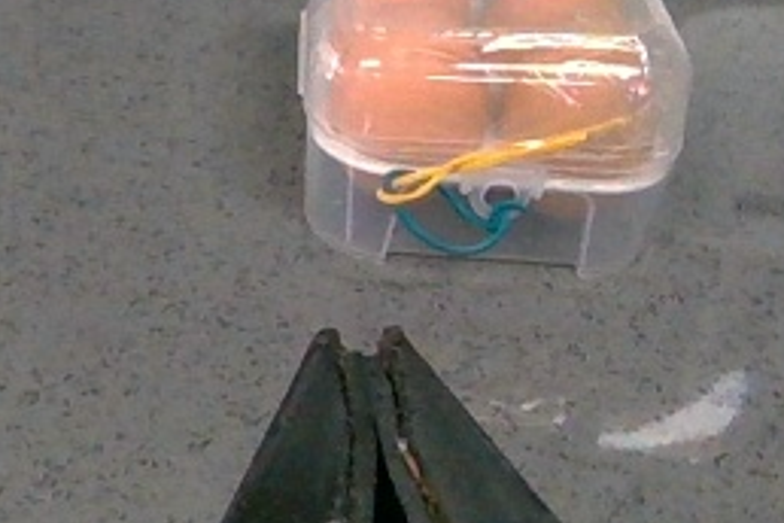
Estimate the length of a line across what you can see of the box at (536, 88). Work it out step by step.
True span ≈ 9.8 cm
Endpoints: (298, 77), (683, 95)
Apparent span = √((683 − 298)² + (95 − 77)²) = 385 px
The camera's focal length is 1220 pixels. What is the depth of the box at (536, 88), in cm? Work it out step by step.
Distance = focal length × true span / apparent span = 1220 × 9.8 / 385 = 31.1 cm
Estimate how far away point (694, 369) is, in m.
0.297
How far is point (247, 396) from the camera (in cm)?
28.1
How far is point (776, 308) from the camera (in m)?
0.318
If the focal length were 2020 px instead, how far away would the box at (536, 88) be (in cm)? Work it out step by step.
Distance = focal length × true span / apparent span = 2020 × 9.8 / 385 = 51.4 cm
